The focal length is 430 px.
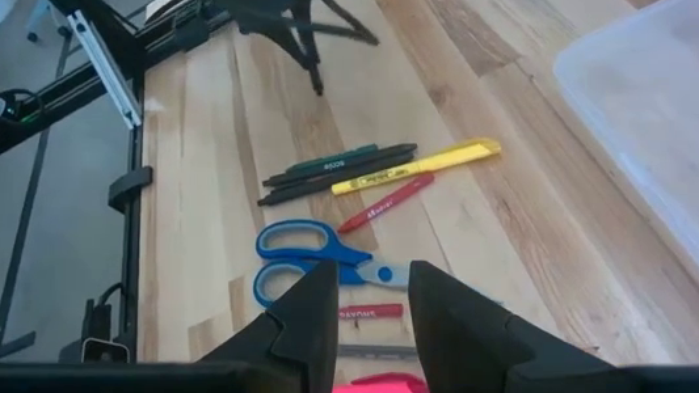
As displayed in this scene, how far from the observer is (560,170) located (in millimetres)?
309

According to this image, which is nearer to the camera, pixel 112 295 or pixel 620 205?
pixel 620 205

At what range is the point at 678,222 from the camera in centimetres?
26.5

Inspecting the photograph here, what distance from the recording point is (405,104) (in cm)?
39.1

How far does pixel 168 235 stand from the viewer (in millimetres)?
418

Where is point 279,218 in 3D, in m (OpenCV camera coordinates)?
(-0.062, 0.019, 0.379)

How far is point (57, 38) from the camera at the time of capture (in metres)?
2.923

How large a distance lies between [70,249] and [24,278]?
0.852 feet

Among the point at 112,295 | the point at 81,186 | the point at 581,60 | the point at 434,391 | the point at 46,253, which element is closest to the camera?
the point at 434,391

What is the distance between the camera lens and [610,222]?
280 mm

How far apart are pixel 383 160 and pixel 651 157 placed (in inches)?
7.35

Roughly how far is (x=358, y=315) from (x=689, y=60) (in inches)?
11.69

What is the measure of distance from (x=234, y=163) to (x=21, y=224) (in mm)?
2144

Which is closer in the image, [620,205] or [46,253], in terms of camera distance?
[620,205]

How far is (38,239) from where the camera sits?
188.1 cm

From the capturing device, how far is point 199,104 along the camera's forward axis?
508mm

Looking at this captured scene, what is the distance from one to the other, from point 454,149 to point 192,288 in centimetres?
25.5

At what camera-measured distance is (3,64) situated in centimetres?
304.9

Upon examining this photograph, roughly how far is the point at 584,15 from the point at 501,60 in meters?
0.076

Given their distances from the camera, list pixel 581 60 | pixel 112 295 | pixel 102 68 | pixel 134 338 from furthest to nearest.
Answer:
pixel 102 68 → pixel 112 295 → pixel 134 338 → pixel 581 60

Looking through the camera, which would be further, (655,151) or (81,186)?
(81,186)

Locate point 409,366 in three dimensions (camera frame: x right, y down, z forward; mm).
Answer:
(39, 111, 279)

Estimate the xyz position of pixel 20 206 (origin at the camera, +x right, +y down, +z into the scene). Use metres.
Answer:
(-1.654, 0.050, 2.068)
